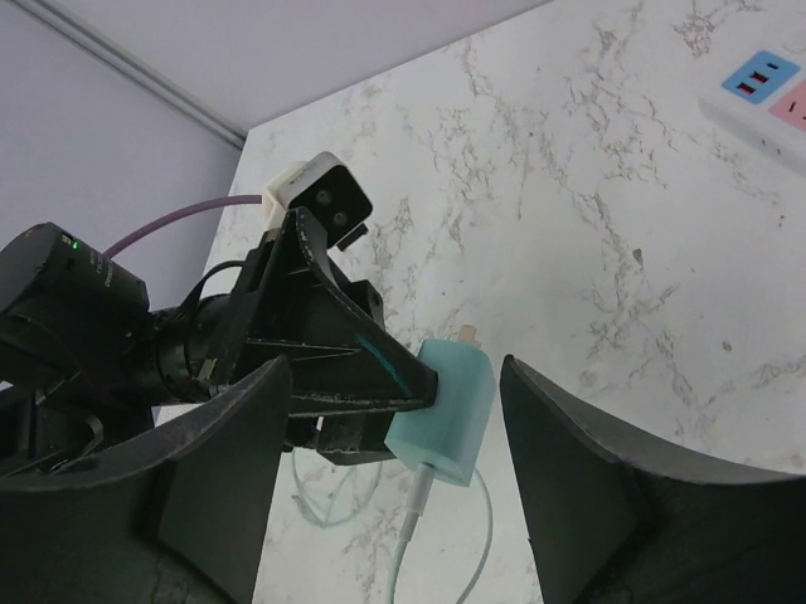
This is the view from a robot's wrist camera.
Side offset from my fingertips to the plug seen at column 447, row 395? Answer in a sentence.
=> The lateral shift required before the jaws line up with the plug seen at column 447, row 395 is 18 mm to the right.
